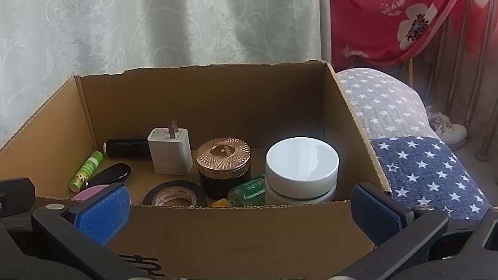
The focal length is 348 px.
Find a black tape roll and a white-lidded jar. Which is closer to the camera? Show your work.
Black tape roll: at (175, 194), depth ≈ 34.3 cm
White-lidded jar: at (302, 170), depth ≈ 22.5 cm
Compare the depths: 22.5 < 34.3
Closer to the camera: white-lidded jar
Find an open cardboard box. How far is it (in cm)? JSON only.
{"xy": [244, 232], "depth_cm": 20.0}
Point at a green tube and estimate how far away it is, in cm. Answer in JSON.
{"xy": [85, 171], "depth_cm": 37.0}
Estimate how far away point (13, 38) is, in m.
0.454
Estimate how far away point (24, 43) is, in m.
0.480
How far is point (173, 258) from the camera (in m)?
0.218
